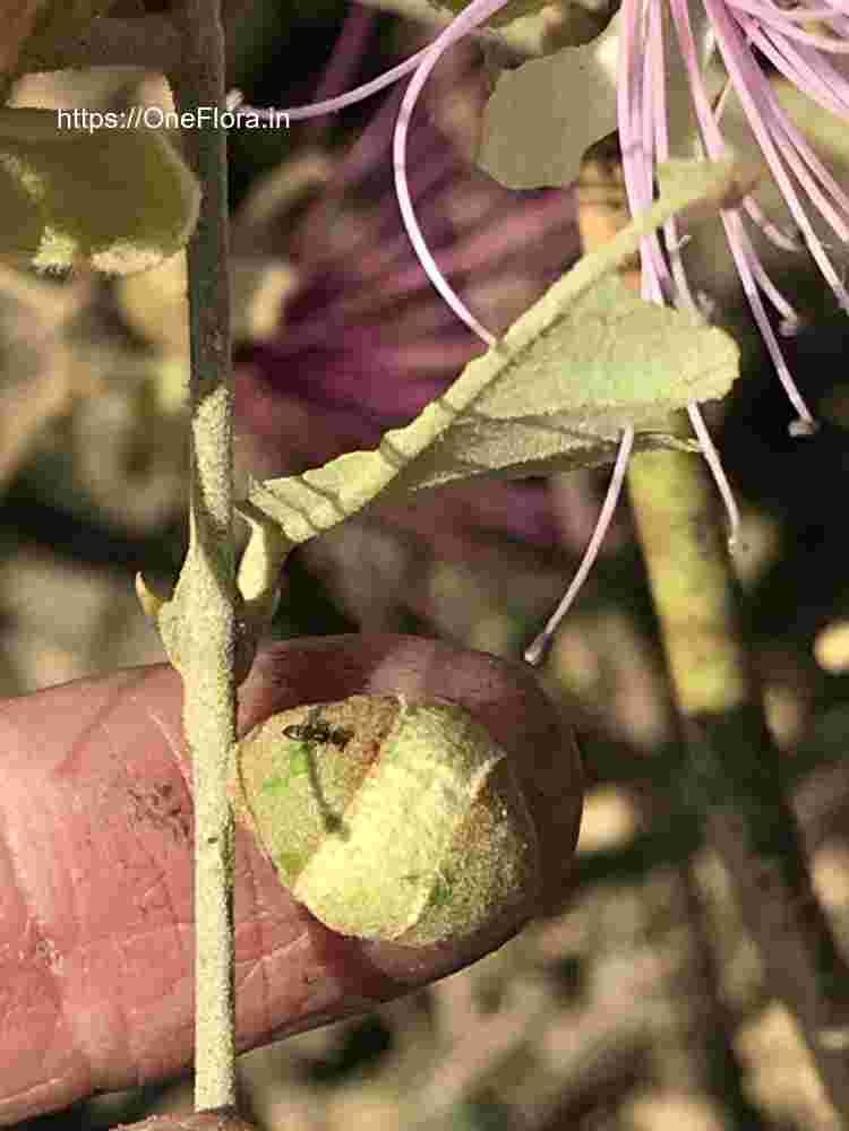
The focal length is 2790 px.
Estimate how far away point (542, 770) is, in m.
0.18
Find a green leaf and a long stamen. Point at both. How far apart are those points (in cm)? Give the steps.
Green leaf: at (541, 386), depth ≈ 12.2 cm
Long stamen: at (590, 552), depth ≈ 14.9 cm
Offset in the image plane ≈ 0.8 cm
Depth offset = 14.9 - 12.2 = 2.7 cm
Distance = √(offset in the image plane² + depth offset²) = √(0.8² + 2.7²) = 2.8 cm
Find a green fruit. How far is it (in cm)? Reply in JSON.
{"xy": [389, 818], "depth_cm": 13.1}
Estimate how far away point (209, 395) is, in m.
0.12
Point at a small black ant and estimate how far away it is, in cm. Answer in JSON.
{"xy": [318, 732], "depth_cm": 13.6}
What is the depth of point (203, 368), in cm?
12.4
